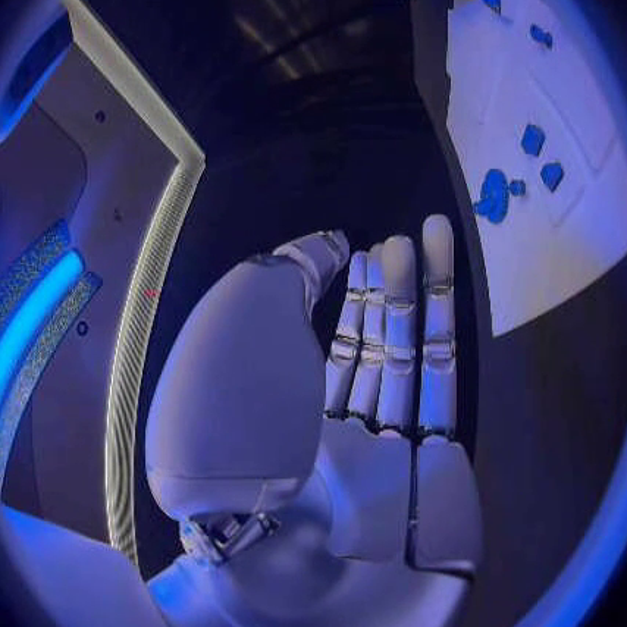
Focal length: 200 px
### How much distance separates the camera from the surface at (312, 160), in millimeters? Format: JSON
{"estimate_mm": 882}

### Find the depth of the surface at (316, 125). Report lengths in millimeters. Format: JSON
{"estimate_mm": 930}

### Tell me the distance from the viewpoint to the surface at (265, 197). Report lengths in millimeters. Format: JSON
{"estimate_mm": 961}

